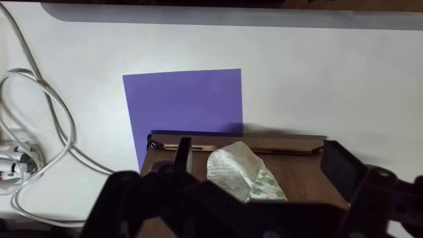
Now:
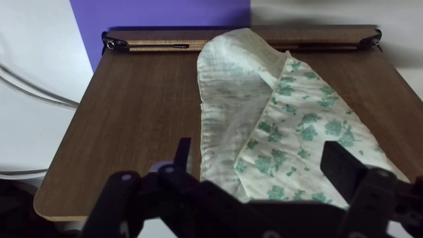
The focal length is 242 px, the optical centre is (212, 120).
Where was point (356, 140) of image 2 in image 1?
hidden
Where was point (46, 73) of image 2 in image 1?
[105, 155]
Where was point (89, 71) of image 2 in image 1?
[134, 158]
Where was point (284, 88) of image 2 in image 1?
[256, 189]
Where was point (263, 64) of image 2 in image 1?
[246, 172]
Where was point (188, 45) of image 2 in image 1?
[202, 148]
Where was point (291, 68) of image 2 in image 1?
[261, 176]
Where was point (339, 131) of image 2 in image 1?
hidden
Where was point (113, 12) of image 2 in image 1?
[155, 122]
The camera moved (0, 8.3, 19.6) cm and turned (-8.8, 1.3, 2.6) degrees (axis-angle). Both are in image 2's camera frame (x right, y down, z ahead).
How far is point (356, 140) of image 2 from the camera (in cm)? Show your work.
Match in image 1: hidden, so can't triangulate
Depth by eye ≈ 20.0 cm
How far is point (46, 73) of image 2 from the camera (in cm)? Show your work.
Match in image 1: (105, 155)
Lens distortion: small
With the camera's turn undone = (105, 155) rotated by (8.8, -1.3, -2.6) degrees = (101, 123)
Shift in x = 101 − 46 = 55 px
Pixels from centre = 101 − 212 = -111 px
Depth = (focal length × move right − pixels from centre × move ahead) ÷ shift = (242 × 0 − (-111) × 19.6) ÷ 55 = (0 − (-2175.6)) ÷ 55 = 2175.6 ÷ 55 = 39.6 cm
